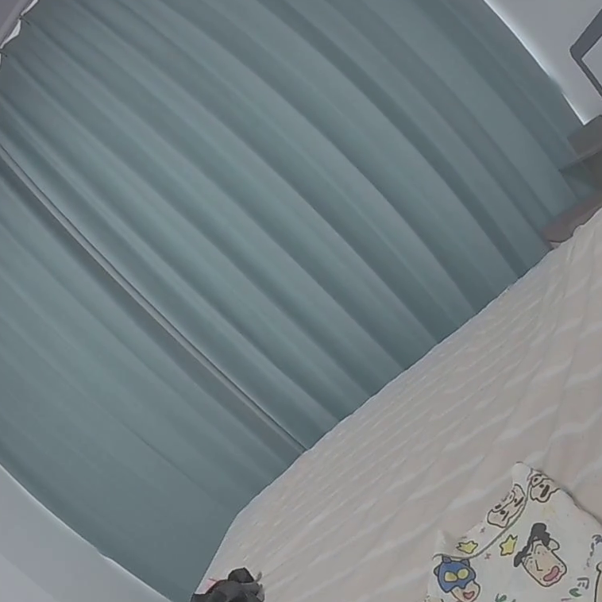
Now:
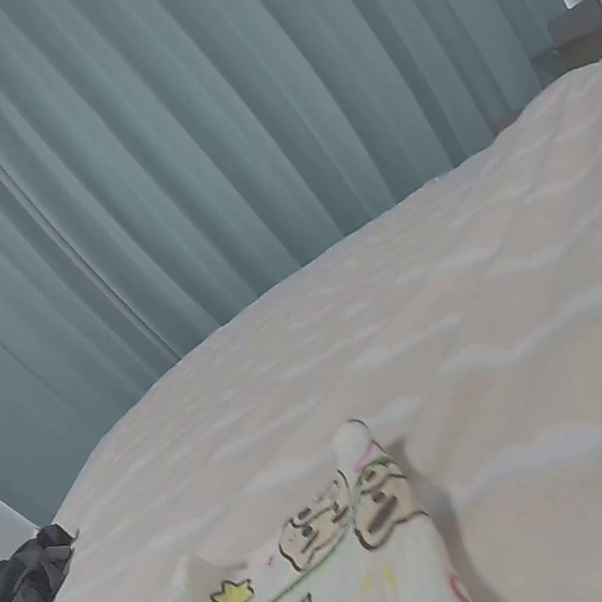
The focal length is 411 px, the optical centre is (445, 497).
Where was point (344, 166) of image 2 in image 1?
[426, 280]
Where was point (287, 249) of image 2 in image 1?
[387, 352]
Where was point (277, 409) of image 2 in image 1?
[450, 467]
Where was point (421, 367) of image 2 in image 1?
[542, 435]
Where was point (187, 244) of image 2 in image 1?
[303, 352]
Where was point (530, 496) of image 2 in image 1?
[600, 477]
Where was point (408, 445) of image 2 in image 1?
[545, 469]
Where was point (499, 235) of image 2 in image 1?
[569, 356]
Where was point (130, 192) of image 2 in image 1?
[253, 312]
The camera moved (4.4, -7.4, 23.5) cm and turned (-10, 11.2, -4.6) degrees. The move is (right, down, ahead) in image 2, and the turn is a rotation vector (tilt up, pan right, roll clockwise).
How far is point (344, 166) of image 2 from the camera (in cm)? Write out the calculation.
Same point in image 1: (426, 280)
Lens distortion: too large to triangulate
Depth by eye: about 100.3 cm
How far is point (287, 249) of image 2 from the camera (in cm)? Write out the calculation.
Same point in image 1: (387, 352)
Lens distortion: too large to triangulate
Depth by eye: about 116.0 cm
